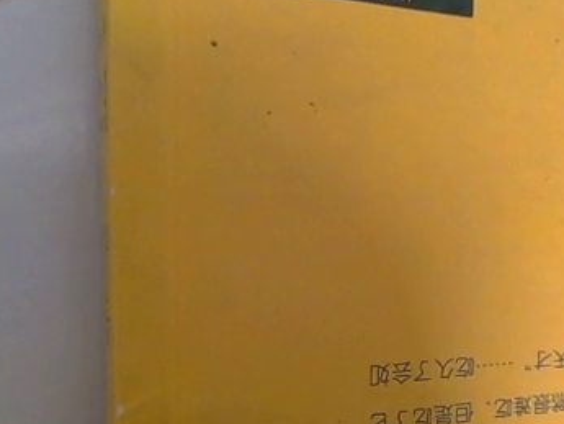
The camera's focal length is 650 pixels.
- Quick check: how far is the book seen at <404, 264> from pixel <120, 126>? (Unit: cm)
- It comes to 4.5 centimeters.
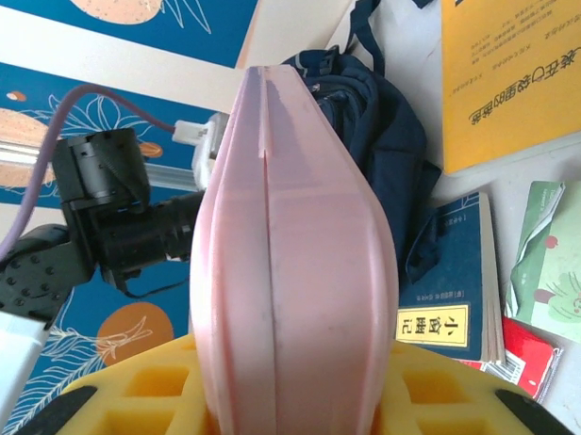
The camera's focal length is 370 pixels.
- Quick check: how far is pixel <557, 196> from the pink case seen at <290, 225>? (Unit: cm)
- It comes to 22.7 centimeters.
